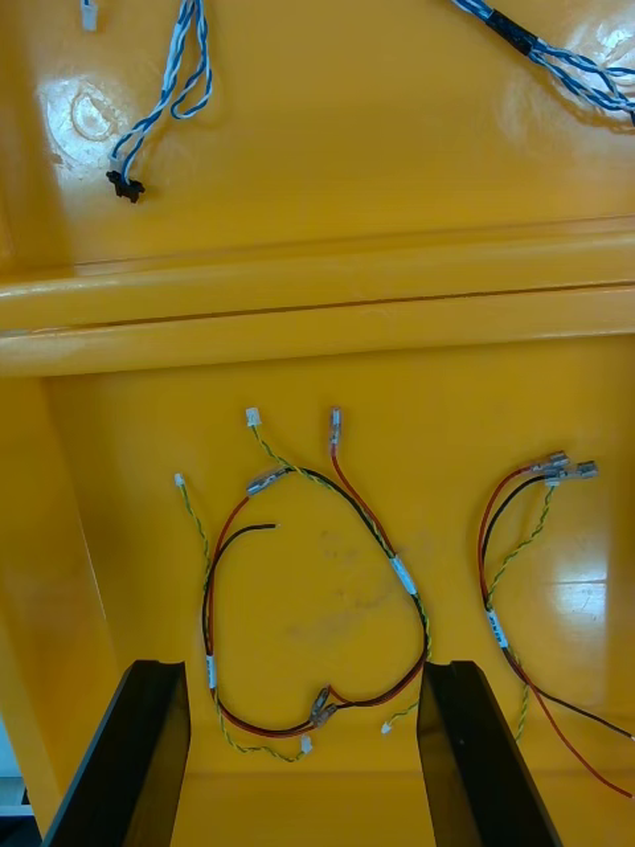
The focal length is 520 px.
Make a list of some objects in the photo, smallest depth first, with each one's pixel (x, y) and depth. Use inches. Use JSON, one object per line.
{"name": "blue white twisted cable", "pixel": [611, 98], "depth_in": 7.7}
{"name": "blue white twisted cable", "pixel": [127, 147], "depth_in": 8.2}
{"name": "yellow plastic tray", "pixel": [384, 213], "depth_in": 8.5}
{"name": "red black wire harness", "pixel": [543, 473], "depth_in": 9.7}

